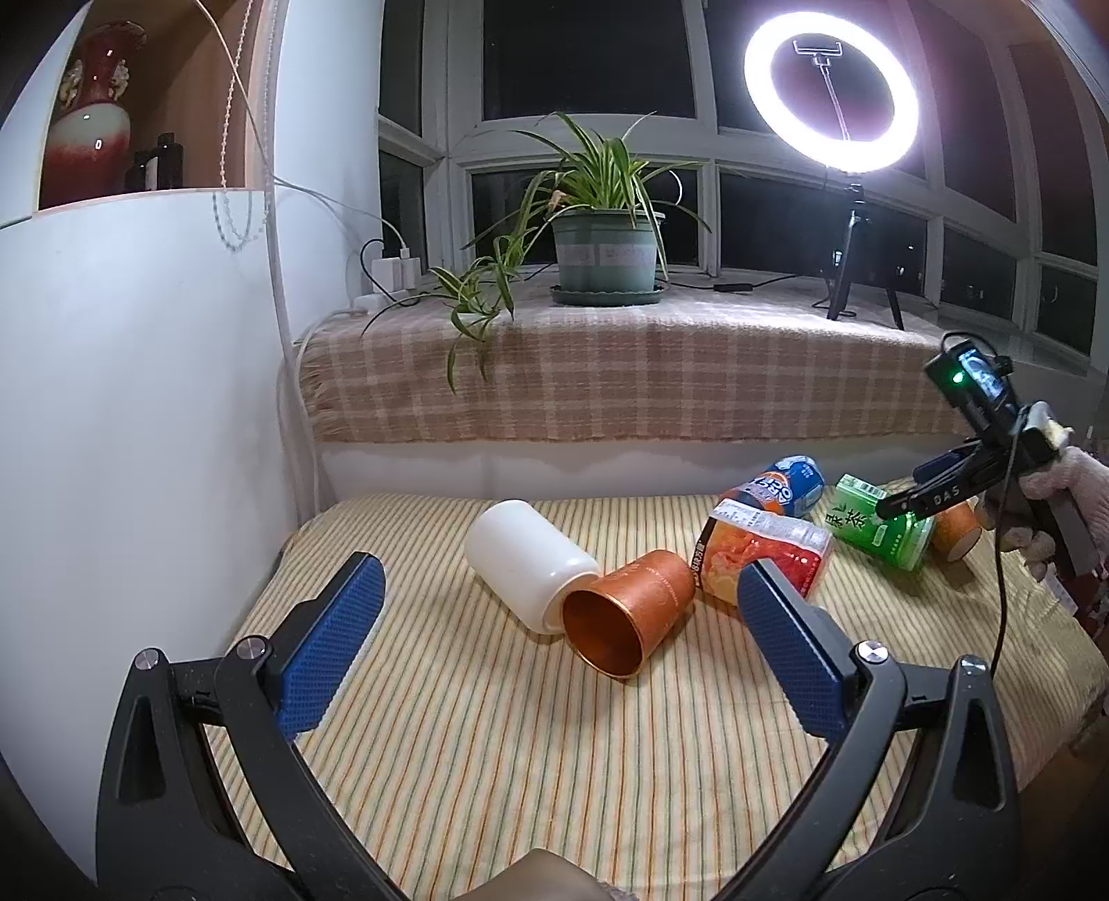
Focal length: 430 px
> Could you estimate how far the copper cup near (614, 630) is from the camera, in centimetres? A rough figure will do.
Depth: 29 cm.
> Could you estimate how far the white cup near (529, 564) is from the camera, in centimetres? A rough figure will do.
Depth: 29 cm.
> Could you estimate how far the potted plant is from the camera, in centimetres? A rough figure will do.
Depth: 44 cm.
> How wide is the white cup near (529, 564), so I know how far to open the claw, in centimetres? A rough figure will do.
Something like 7 cm.
